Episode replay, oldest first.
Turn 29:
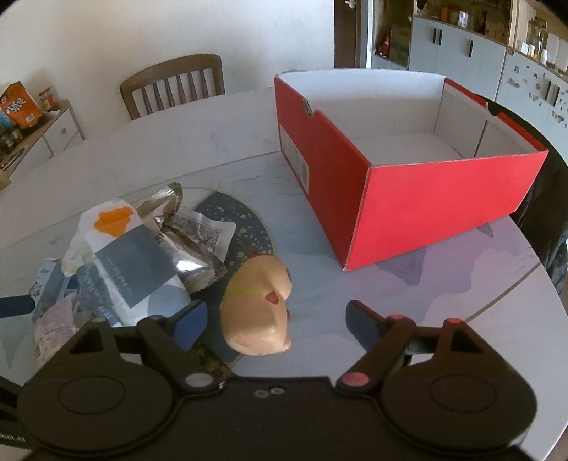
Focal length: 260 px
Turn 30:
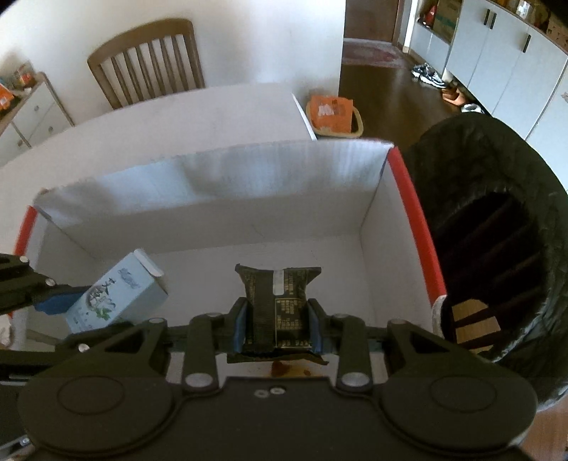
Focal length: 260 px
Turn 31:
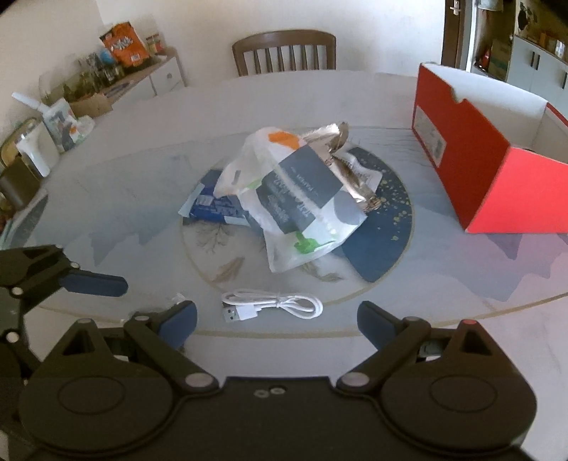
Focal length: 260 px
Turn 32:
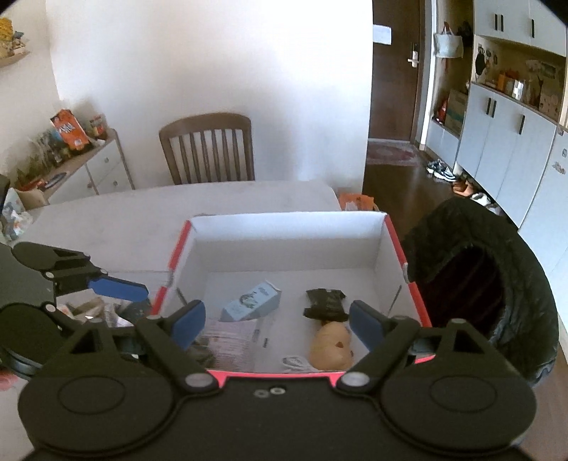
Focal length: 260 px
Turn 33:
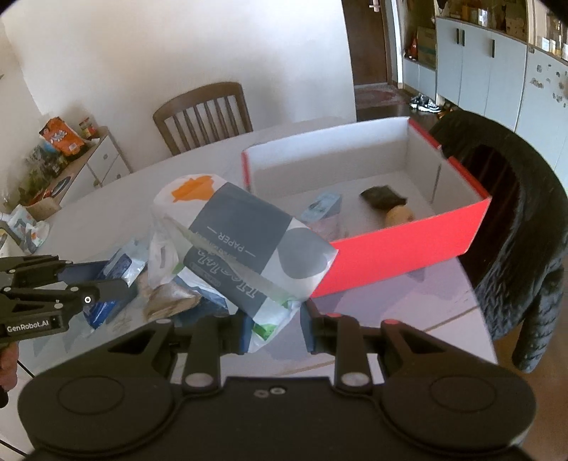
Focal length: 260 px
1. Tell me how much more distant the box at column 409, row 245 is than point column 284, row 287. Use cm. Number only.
15
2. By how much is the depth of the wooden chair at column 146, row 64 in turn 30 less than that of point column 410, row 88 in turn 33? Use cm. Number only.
151
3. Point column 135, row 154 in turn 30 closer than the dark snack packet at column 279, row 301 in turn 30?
Nope
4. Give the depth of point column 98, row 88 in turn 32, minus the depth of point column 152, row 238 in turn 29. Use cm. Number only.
74
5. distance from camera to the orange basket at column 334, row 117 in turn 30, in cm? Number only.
103
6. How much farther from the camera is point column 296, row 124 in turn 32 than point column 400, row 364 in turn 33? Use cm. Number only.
115
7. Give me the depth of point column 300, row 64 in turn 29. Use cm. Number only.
112
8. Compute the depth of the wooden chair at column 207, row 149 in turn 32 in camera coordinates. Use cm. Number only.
119
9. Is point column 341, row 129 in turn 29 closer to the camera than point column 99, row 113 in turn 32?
Yep
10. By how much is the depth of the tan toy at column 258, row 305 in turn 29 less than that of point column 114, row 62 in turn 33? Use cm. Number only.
69
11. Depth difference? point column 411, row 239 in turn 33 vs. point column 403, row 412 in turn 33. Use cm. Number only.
21
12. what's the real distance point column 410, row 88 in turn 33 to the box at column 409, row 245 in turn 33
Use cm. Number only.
291
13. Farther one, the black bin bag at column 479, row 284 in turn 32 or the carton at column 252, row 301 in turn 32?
black bin bag
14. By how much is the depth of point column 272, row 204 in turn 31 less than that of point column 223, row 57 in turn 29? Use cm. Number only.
78
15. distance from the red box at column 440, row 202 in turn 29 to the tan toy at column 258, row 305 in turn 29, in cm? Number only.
15
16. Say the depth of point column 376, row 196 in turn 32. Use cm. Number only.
194
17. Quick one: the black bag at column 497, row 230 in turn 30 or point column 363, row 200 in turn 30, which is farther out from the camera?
black bag at column 497, row 230 in turn 30
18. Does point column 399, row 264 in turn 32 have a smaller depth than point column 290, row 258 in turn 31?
Nope
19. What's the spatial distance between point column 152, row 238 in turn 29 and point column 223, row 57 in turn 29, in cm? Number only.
117
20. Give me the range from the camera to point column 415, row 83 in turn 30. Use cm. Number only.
170
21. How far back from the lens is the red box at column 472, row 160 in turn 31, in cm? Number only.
19
